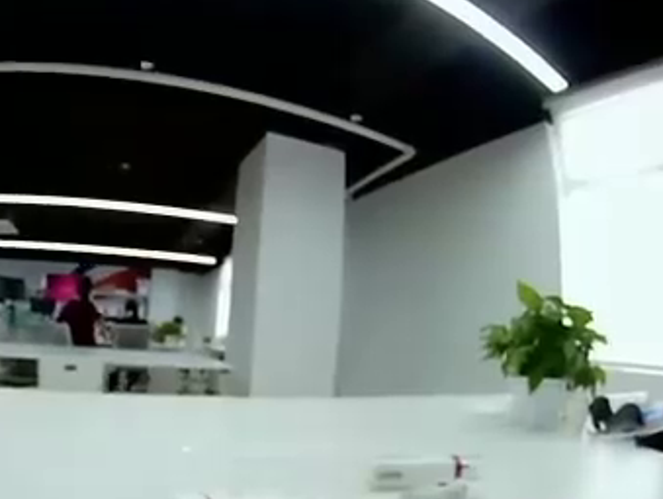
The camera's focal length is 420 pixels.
- Pixel (474, 417) vs the white table at pixel (59, 472): is the first one farther from the camera?
- Yes
- From where this photo was taken, how far away is the potted plant at pixel (544, 343)?
- Around 0.97 m
- What's nearer the camera in this picture, pixel (57, 241) or pixel (268, 141)?
- Pixel (268, 141)
- Check which of pixel (384, 151) and the red cap at pixel (460, 466) is farther from the camera.
- Pixel (384, 151)
- From where the camera stands, is pixel (122, 202) or pixel (513, 188) closer?
- Pixel (513, 188)
- I'd like the distance from the camera to pixel (396, 59).
- Around 2.50 m
